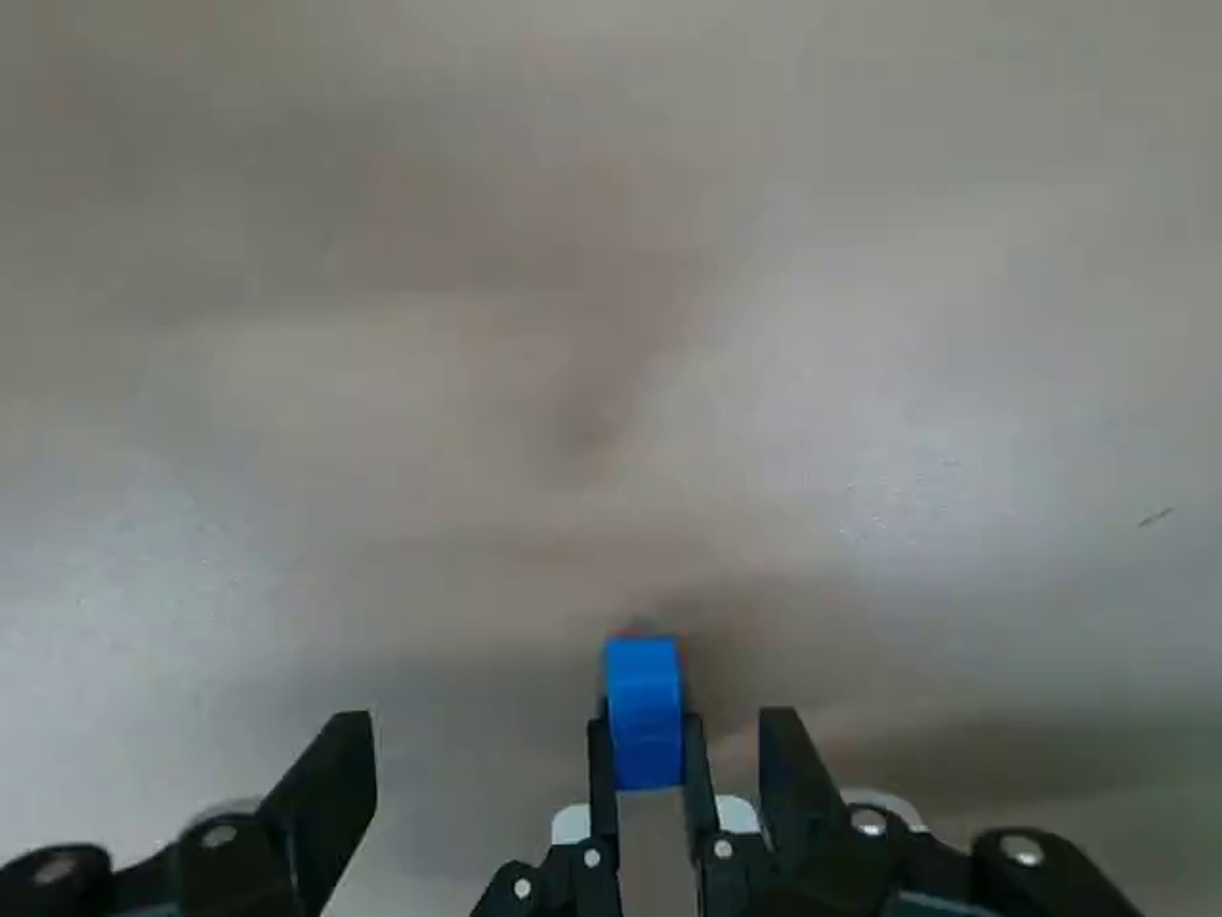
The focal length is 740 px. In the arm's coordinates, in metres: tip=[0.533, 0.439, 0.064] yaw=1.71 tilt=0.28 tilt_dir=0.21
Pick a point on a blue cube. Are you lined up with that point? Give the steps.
Blue cube: pixel (646, 690)
Where the gripper would land: (578, 577)
Offset right in the image: about 0.018 m
Offset up in the image: about -0.016 m
Image right, in the arm's axes = (cos(yaw), sin(yaw)) = (cos(1.71), sin(1.71)) = (-0.139, 0.990)
Image up, in the arm's axes = (-sin(yaw), cos(yaw)) = (-0.990, -0.139)
Move = offset right * image right + offset up * image up = 0.018 * (-0.139, 0.990) + (-0.016) * (-0.990, -0.139) = (0.013, 0.020) m
Goal = tip + move = (0.533, 0.439) + (0.013, 0.020) = (0.546, 0.459) m
Distance to move = sqrt(0.013^2 + 0.020^2) = 0.024 m
Lined up (within 0.02 m)? 0.024 >= 0.02, so no
